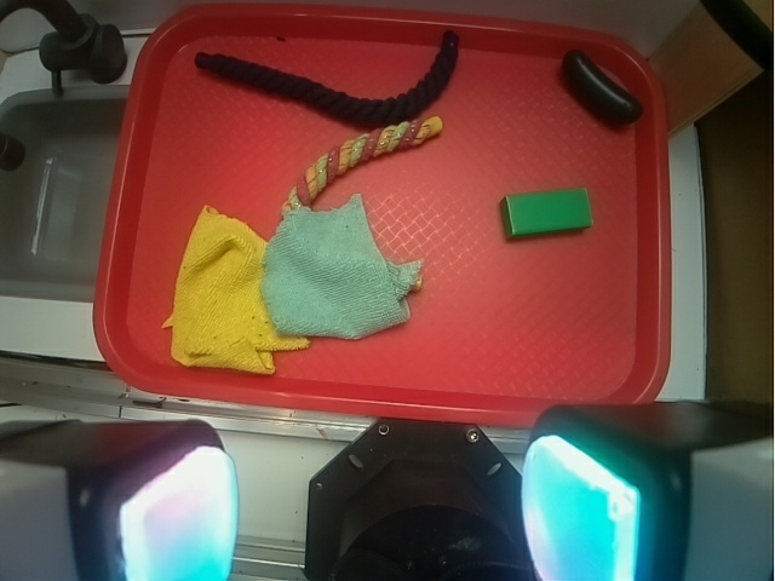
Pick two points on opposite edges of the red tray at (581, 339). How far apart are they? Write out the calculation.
Physical size ≈ 41.0 cm
Edge pixels: (112, 191), (668, 235)
Size in the image = √((668 - 112)² + (235 - 191)²) = 558 px
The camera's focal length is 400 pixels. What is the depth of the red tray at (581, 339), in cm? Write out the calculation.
Distance = focal length · physical size / size in the image = 400 · 41.0 / 558 = 29.4 cm
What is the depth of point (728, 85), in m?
0.228
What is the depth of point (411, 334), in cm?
28.6
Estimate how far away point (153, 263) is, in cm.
29.6
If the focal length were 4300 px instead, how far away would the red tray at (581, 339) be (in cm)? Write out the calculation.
Distance = focal length · physical size / size in the image = 4300 · 41.0 / 558 = 315.9 cm
